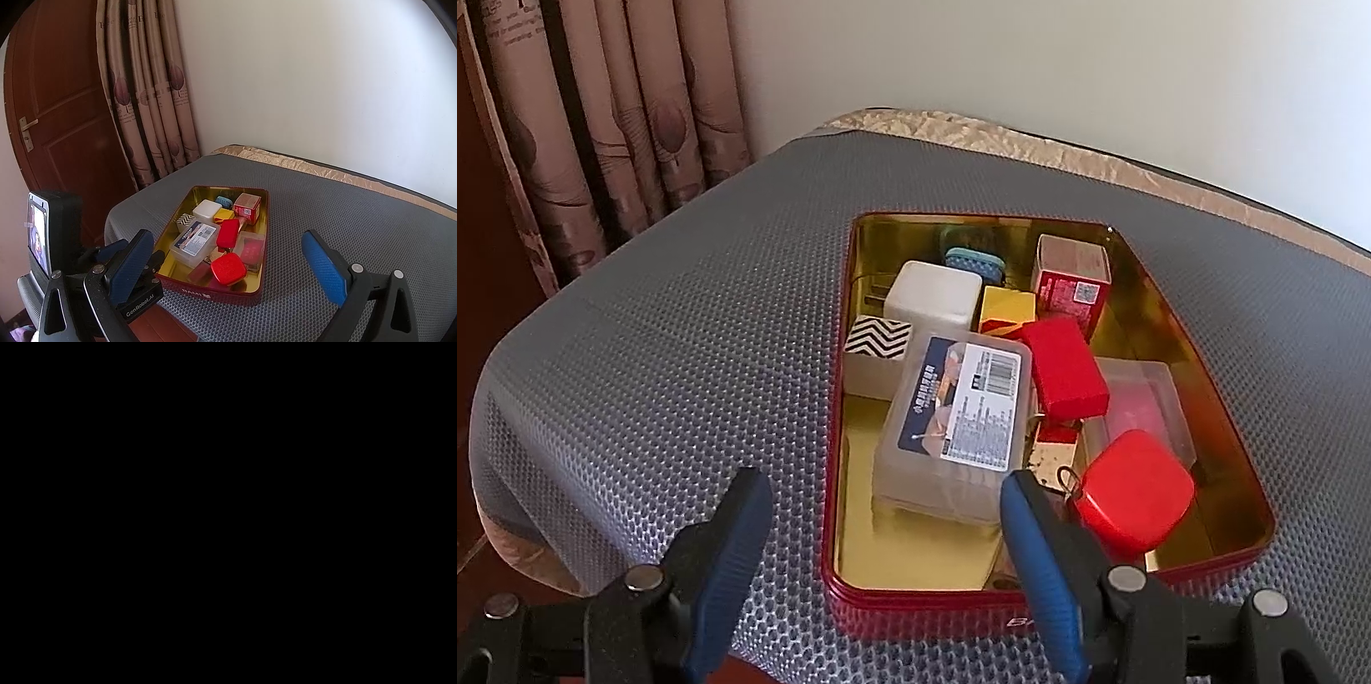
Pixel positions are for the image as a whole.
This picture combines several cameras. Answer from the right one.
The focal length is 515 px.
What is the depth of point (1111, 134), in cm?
56.2
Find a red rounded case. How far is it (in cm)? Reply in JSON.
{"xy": [1137, 503], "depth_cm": 18.0}
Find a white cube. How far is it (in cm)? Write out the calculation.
Location: (934, 293)
Edge pixels: (891, 287), (976, 304)
Size in pixels = √((976 - 891)² + (304 - 287)²) = 87 px
True size ≈ 4.9 cm
Depth = focal length × true size / size in pixels = 515 × 4.9 / 87 = 29.0 cm
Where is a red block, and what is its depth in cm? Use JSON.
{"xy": [1065, 366], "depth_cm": 24.1}
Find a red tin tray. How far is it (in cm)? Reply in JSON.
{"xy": [895, 599], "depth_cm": 14.4}
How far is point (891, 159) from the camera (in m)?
0.514
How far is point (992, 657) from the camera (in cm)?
17.1
